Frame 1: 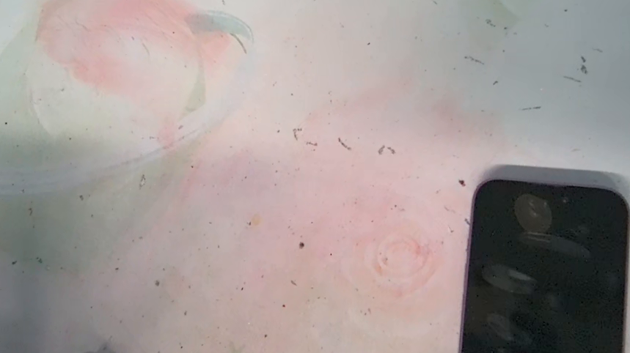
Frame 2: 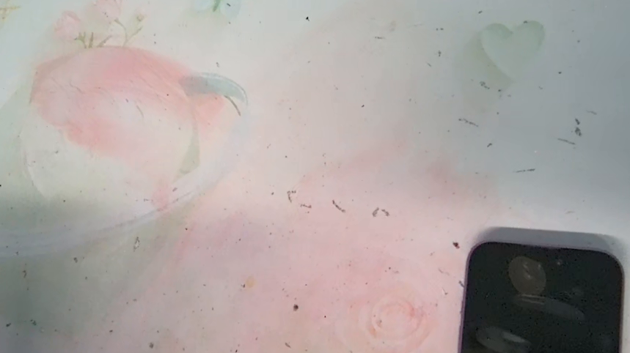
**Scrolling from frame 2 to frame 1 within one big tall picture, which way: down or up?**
down

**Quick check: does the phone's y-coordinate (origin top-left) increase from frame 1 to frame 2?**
yes

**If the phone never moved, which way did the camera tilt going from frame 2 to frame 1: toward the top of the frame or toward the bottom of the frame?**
toward the bottom of the frame

